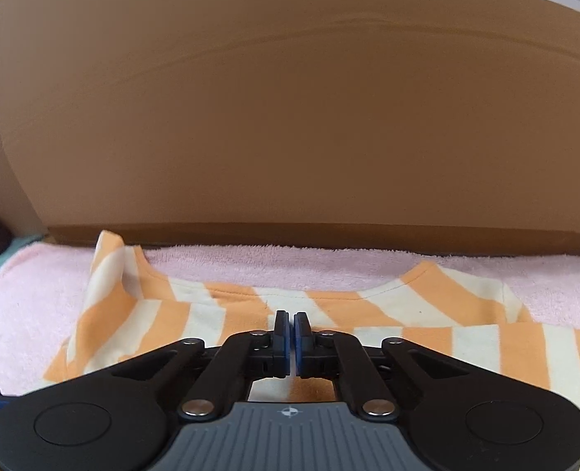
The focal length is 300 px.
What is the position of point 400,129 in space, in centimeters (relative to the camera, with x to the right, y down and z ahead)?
(7.2, -7.0, 18.4)

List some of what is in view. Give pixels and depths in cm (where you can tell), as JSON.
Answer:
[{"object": "pink towel", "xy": [288, 263]}, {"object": "tall cardboard box", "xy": [288, 119], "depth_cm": 20.0}]

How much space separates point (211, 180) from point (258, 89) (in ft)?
0.297

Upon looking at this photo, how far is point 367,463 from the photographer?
1.58 inches

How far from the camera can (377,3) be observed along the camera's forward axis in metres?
0.137

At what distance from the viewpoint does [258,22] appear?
6.32 inches

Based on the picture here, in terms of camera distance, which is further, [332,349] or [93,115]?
[93,115]

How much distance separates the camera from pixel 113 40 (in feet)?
0.598

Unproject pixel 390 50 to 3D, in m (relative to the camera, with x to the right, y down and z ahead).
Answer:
(0.060, -0.111, 0.153)

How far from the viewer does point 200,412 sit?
0.052 metres

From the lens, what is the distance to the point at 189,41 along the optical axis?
176 mm

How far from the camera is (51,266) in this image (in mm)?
251

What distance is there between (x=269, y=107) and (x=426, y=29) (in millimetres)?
116

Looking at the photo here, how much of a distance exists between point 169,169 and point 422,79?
0.212 metres

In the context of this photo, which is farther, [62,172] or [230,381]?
[62,172]

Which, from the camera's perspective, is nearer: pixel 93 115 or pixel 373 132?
pixel 373 132

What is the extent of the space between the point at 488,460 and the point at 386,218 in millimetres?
205

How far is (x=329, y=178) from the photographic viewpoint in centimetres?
22.1
